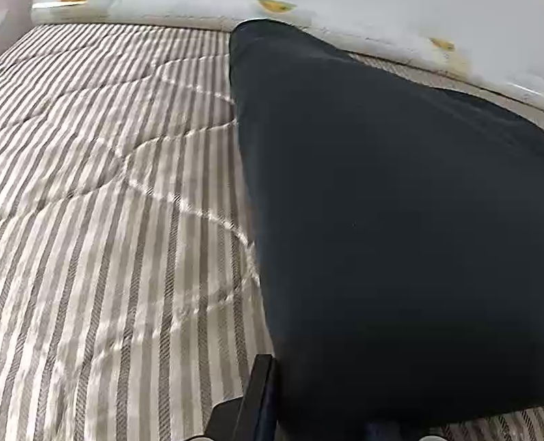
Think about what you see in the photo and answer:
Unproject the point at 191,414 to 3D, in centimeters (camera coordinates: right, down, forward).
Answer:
(-3.1, 7.0, 13.9)

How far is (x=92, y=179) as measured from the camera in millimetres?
232

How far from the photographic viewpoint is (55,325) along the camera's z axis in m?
0.16

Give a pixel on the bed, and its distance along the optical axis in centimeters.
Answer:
[33, 265], 17.8 centimeters

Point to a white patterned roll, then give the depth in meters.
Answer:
[320, 26], 0.506 meters

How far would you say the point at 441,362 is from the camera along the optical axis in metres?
0.10

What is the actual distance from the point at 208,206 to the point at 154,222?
3.3 centimetres

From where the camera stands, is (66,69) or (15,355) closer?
(15,355)

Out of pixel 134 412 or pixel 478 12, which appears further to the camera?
pixel 478 12

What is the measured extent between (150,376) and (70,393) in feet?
0.11

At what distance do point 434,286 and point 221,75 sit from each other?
0.32 meters

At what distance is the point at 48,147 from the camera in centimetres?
25.0

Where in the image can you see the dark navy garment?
[430,224]

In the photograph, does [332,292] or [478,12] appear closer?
[332,292]

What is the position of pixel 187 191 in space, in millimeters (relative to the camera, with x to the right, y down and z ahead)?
(-49, -17, 238)

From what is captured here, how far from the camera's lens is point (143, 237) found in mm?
205

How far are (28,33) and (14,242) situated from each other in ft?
1.24

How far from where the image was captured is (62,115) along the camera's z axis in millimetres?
284

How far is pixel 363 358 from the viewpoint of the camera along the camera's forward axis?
0.316ft

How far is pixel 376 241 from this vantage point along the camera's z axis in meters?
0.12
